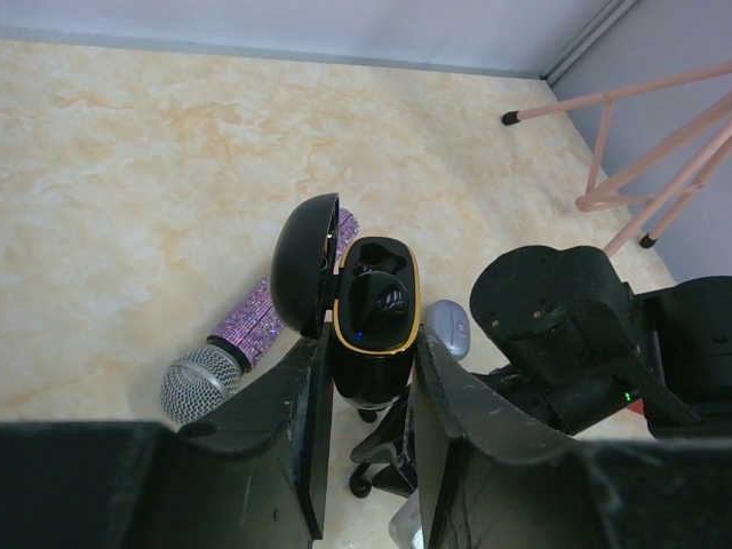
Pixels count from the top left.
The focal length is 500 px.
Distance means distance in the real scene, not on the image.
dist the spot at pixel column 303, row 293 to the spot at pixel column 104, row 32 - 49.8 centimetres
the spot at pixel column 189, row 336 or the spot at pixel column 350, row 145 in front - the spot at pixel column 189, row 336
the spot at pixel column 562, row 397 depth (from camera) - 28.1 centimetres
